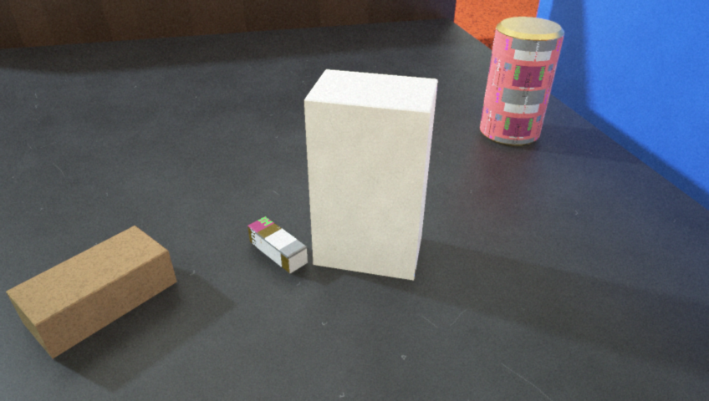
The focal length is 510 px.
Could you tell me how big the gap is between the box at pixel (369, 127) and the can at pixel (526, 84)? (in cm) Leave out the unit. 18.8
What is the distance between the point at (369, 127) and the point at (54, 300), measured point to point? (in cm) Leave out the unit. 23.0
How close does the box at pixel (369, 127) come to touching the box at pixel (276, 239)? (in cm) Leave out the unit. 0.5
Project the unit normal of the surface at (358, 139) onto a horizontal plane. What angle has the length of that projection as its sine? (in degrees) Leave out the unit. 90
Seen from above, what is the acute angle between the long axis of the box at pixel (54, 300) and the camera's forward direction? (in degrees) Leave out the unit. 40
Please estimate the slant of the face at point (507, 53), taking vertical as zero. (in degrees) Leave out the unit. 0
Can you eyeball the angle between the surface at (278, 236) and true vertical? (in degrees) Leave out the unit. 90
